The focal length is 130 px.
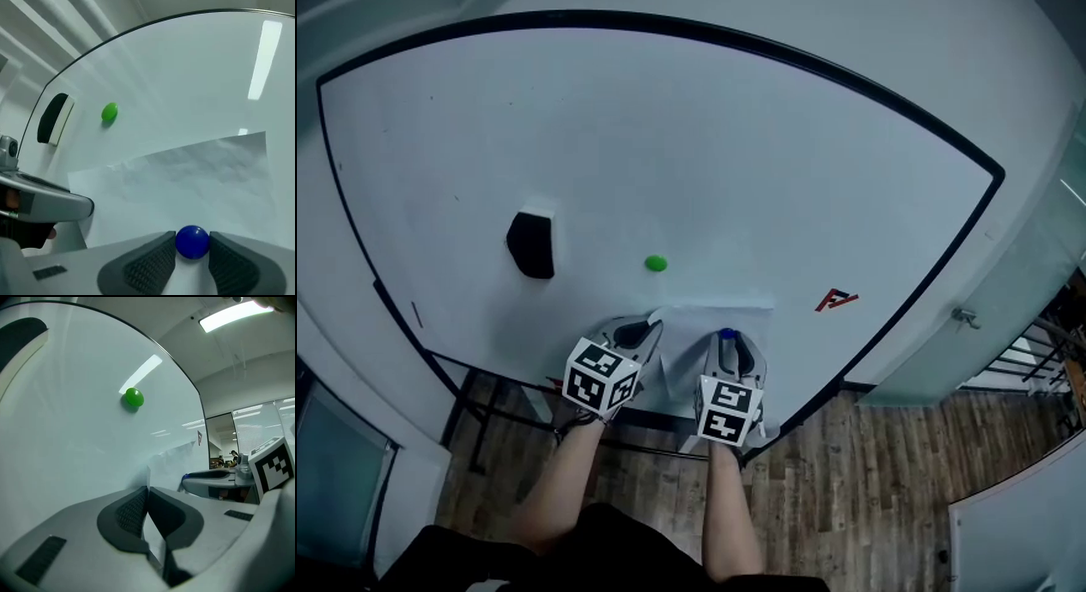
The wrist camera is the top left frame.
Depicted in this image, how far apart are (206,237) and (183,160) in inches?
2.97

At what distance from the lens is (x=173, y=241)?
9.4 centimetres

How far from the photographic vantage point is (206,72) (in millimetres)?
145

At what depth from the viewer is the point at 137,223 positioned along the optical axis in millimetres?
122

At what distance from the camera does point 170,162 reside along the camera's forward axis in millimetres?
125

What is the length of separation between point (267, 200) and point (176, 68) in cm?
19.8

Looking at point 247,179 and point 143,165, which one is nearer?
point 247,179

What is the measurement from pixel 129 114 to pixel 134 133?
33 millimetres

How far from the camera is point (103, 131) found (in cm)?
19.9

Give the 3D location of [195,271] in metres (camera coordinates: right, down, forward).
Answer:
(0.034, 0.108, 0.077)

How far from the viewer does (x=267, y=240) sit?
2.22 inches

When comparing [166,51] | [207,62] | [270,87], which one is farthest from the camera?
[166,51]

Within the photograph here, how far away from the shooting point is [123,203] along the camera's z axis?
139 mm

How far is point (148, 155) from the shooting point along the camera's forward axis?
14.2 centimetres

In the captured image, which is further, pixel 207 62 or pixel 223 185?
pixel 207 62

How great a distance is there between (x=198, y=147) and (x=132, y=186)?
8.1 cm

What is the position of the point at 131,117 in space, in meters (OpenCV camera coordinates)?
(-0.021, -0.040, 0.178)

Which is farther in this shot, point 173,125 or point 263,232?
point 173,125

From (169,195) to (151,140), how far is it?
6.2 cm

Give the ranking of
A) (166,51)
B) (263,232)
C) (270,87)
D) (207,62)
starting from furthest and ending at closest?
(166,51) > (207,62) > (270,87) > (263,232)

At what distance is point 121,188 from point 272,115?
0.18 metres

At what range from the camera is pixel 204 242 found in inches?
3.44

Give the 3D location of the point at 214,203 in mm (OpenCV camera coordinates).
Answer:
(53, 46, 91)
